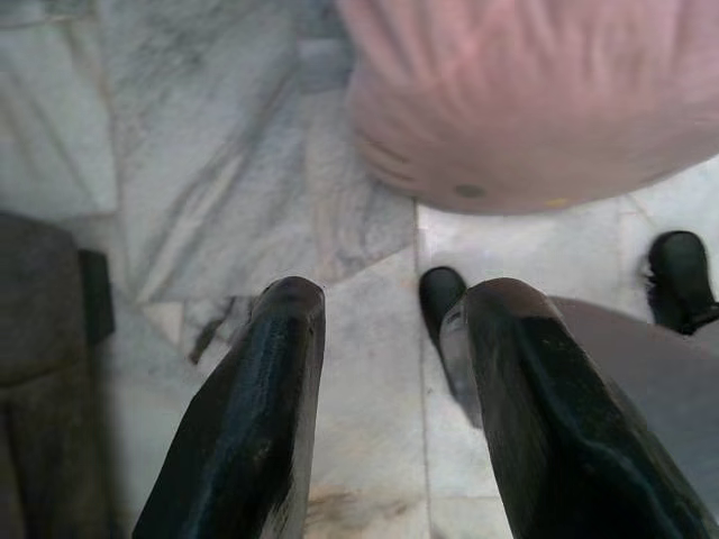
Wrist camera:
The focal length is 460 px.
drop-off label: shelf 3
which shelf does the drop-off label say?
Shelf 3
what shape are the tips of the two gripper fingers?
The tips are rounded.
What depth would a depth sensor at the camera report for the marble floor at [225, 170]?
63.5cm
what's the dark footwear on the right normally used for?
It's worn on the feet to protect them when walking.
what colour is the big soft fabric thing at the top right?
Light pink
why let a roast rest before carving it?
Resting helps the meat hold on to its juices when it's cut.
